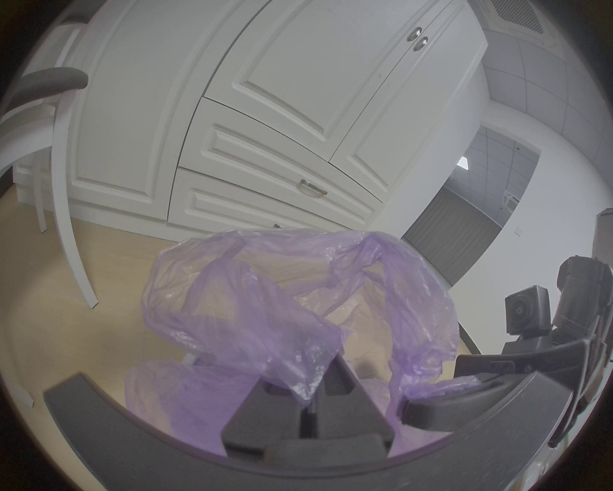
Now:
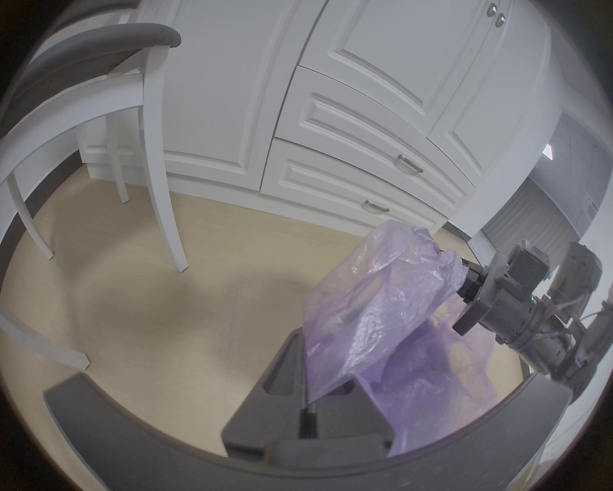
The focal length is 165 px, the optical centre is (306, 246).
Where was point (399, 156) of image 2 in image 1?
[302, 181]
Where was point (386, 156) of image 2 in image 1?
[289, 181]
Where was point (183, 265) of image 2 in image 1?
[92, 301]
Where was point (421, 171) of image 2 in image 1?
[326, 193]
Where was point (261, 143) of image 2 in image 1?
[167, 173]
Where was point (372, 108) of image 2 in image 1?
[272, 137]
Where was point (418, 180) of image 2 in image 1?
[324, 202]
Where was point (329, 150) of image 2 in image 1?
[232, 178]
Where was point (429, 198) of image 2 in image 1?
[337, 217]
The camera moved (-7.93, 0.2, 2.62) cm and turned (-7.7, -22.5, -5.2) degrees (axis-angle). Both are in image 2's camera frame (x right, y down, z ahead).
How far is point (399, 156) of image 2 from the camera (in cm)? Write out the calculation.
Same point in image 1: (302, 181)
Lens distortion: too large to triangulate
Estimated depth ≈ 40.8 cm
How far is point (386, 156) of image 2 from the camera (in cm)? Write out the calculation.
Same point in image 1: (289, 181)
Lens distortion: too large to triangulate
Estimated depth ≈ 41.5 cm
